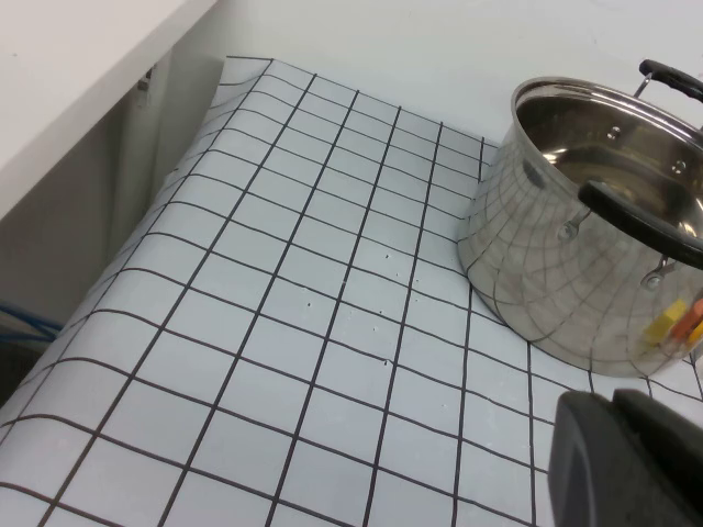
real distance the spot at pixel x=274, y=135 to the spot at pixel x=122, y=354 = 12.5 inches
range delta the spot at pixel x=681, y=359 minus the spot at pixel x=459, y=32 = -7.0 inches
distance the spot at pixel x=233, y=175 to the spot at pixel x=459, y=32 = 11.7 inches
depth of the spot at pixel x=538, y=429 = 18.3 inches
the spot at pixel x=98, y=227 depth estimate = 33.1 inches
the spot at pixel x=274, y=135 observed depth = 25.8 inches
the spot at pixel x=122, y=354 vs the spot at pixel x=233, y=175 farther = the spot at pixel x=233, y=175
